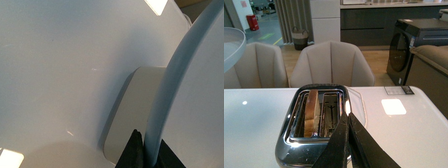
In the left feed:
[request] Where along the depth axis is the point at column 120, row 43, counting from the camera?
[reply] Approximately 477 mm.
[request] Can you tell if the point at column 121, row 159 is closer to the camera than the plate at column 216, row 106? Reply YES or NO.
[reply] YES
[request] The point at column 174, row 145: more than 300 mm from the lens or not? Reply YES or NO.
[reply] NO
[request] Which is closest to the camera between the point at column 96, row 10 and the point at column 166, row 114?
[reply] Going with the point at column 166, row 114.
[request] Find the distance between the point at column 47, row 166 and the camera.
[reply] 379 mm, roughly.
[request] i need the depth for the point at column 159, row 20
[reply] About 556 mm from the camera.
